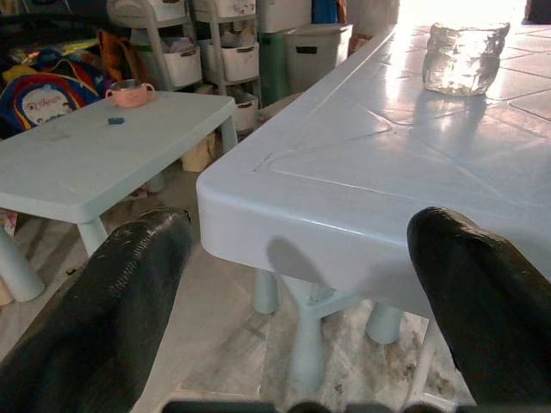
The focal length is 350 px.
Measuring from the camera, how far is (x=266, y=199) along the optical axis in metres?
0.178

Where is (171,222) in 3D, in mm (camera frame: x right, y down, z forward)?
(-26, 4, 88)

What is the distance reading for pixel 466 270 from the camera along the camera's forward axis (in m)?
0.074

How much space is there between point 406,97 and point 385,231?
8.35 inches

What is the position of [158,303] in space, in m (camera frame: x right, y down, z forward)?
(-0.027, 0.022, 0.080)

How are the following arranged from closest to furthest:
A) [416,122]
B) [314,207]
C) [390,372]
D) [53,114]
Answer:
[314,207] → [416,122] → [390,372] → [53,114]

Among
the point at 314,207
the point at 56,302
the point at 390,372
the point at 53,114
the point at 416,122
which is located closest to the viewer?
the point at 56,302

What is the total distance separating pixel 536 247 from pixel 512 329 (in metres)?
0.111

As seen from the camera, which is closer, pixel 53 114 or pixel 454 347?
pixel 454 347

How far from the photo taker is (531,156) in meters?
0.220

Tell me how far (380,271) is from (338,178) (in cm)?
6.0

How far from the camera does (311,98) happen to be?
32.4cm

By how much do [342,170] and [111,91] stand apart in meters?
1.179

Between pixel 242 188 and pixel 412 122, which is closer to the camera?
pixel 242 188

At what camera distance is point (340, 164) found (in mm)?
211

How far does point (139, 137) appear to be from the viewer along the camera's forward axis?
0.961 meters

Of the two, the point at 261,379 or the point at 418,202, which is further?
the point at 261,379

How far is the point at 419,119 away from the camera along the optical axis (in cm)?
27.6

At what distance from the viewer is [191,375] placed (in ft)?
2.800

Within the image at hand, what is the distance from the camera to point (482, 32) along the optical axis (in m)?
0.288

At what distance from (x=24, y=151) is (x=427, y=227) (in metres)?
1.095

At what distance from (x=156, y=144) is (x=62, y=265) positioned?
0.589 metres

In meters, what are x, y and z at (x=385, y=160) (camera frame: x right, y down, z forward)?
(0.067, -0.029, 0.215)
